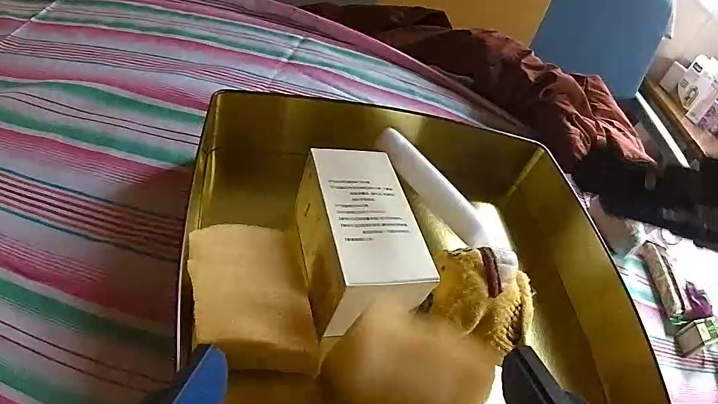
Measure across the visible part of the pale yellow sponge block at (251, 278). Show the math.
Physical span ≈ 7.1 cm
Endpoints: (247, 225), (259, 370)
Span in pixels = √((259 - 247)² + (370 - 225)²) = 145 px
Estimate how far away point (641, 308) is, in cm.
34.2
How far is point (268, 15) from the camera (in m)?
0.448
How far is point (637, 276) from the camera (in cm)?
37.5
